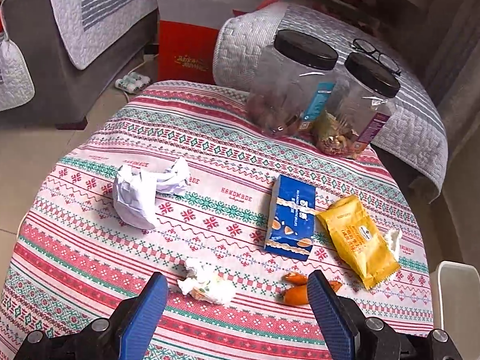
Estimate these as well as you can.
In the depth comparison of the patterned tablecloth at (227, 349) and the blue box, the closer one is the patterned tablecloth.
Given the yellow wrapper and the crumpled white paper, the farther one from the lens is the yellow wrapper.
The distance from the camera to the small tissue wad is 22.7 cm.
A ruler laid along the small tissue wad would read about 5.2 cm.
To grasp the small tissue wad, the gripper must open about 3.6 cm.
